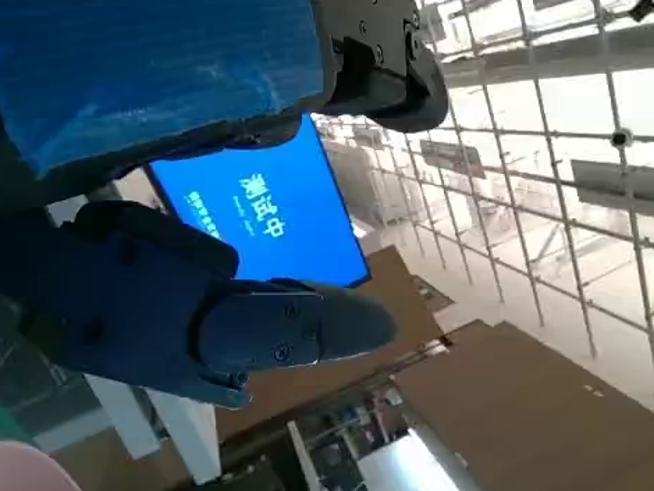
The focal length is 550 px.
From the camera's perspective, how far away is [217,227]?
106.3 cm

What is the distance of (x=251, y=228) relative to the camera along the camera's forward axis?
1.090 meters

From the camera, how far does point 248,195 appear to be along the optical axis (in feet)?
3.516

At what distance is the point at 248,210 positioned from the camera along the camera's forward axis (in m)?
1.079

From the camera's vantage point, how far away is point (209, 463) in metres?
1.015

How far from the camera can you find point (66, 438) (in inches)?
46.62

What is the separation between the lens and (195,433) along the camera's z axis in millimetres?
997

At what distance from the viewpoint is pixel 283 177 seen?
1.091 metres

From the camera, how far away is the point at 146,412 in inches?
40.28
